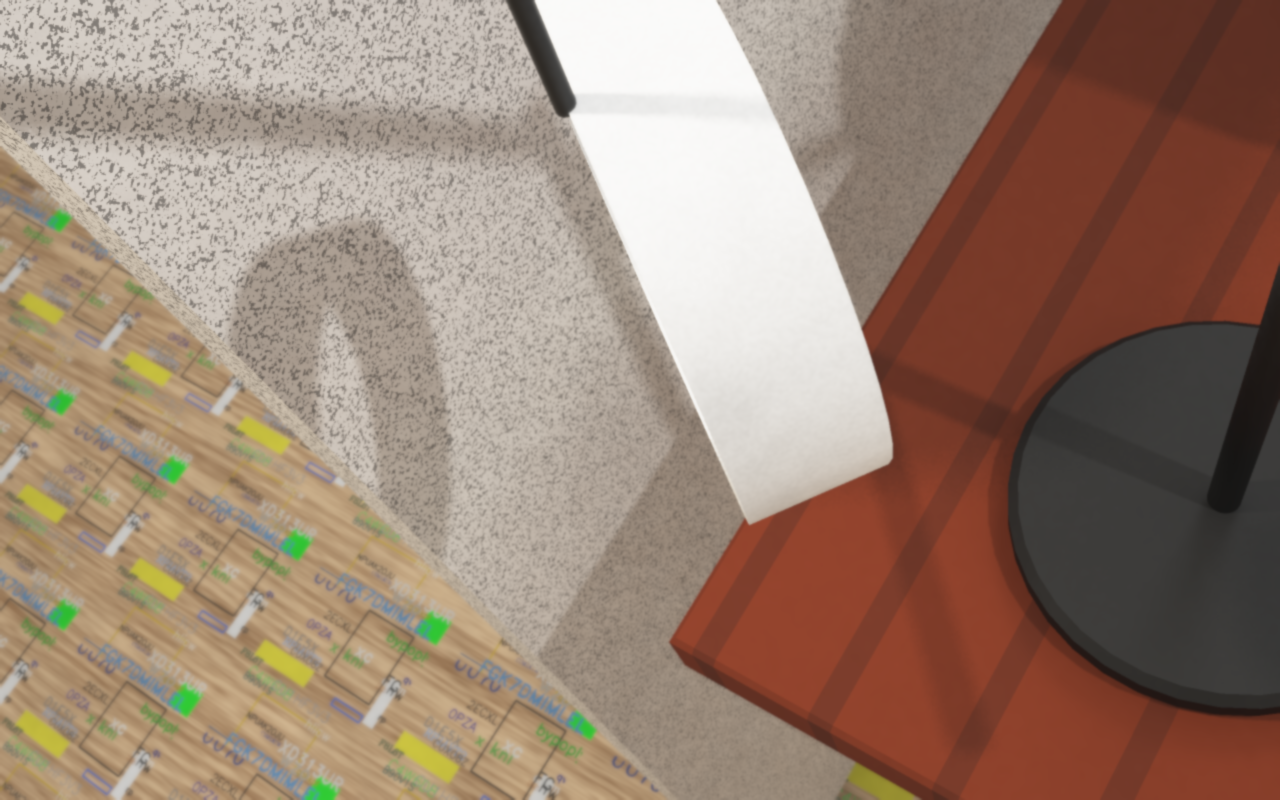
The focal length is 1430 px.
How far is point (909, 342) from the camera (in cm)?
47.6
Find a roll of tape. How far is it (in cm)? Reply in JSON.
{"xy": [723, 245], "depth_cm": 18.5}
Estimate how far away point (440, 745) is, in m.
1.410
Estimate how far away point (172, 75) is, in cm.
32.3
